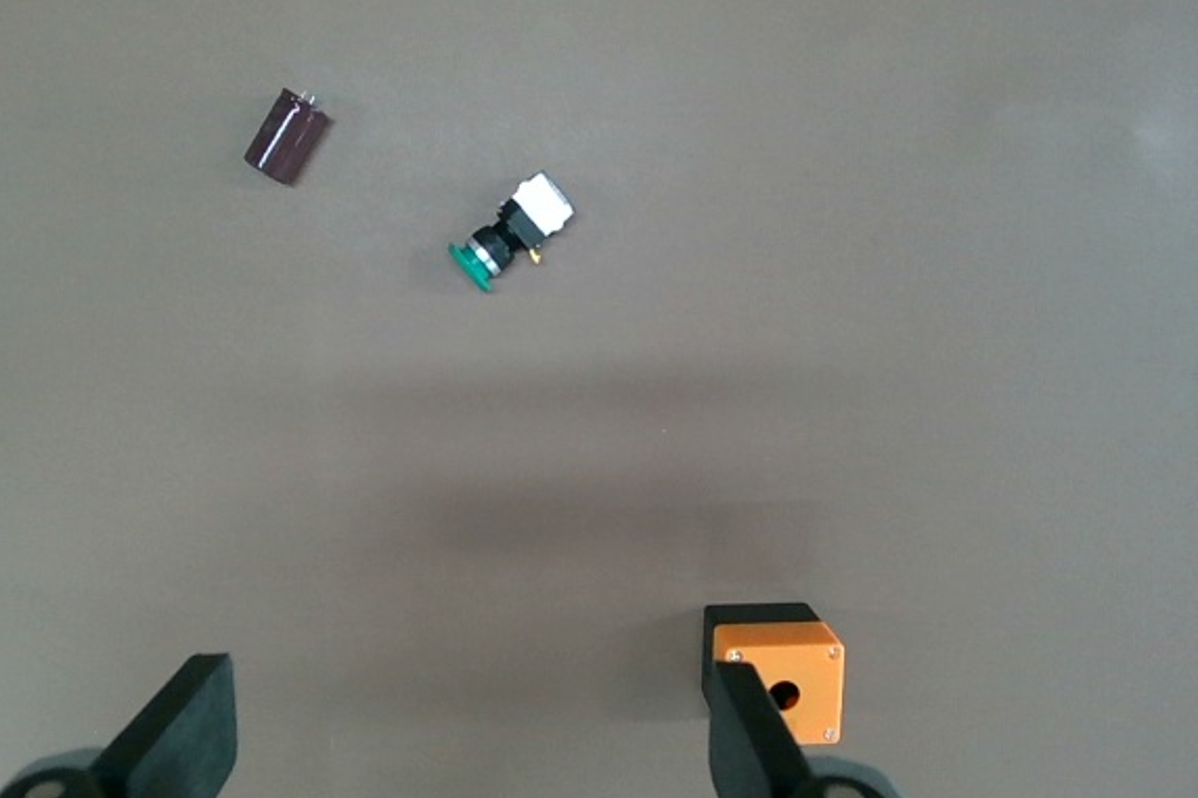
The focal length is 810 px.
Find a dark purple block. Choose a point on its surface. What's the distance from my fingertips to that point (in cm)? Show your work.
Where the fingertips would meet: pixel (479, 677), depth ~ 16.4 cm
Dark purple block: pixel (292, 128), depth ~ 49.2 cm
Ahead = object depth - fingertip depth = 49.2 - 16.4 = 32.8 cm
Right of the fingertips ~ -13.6 cm
Down from the fingertips ~ -21.4 cm
Distance = sqrt(ahead**2 + right**2 + down**2) = sqrt(32.8**2 + (-13.6)**2 + (-21.4)**2) = 41.5 cm
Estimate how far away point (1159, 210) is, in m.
0.532
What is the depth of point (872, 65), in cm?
51.2
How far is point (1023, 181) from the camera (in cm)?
52.7
